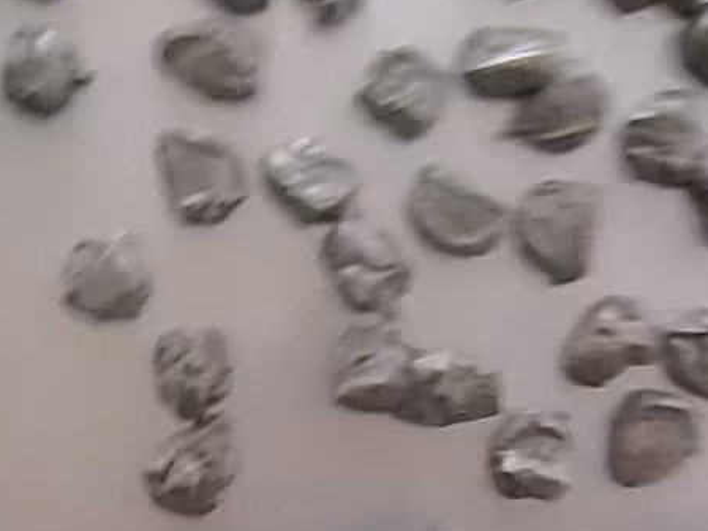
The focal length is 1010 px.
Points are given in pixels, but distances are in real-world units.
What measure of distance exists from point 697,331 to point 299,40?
28.6 cm

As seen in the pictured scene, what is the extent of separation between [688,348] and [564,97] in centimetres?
15.8

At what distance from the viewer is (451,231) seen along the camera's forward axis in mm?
579

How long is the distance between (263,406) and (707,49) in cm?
33.3

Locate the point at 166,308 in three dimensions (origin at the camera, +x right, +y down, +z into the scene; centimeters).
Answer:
(-11.3, 2.5, 58.8)

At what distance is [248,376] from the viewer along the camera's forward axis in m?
0.61

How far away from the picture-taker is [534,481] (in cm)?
57.4

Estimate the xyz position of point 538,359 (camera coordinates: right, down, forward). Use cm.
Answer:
(10.7, 5.6, 62.0)

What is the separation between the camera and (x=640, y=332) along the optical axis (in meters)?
0.57

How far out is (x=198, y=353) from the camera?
565 millimetres

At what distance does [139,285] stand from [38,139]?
117 mm

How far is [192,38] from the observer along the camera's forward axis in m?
0.58

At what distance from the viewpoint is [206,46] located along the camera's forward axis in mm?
586

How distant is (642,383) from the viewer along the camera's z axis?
0.60 metres

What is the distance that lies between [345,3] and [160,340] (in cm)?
22.7

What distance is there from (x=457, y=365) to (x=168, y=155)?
0.21 metres

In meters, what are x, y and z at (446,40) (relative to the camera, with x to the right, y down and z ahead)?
(0.055, -0.140, 0.633)

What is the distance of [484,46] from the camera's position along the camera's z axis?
1.980 feet
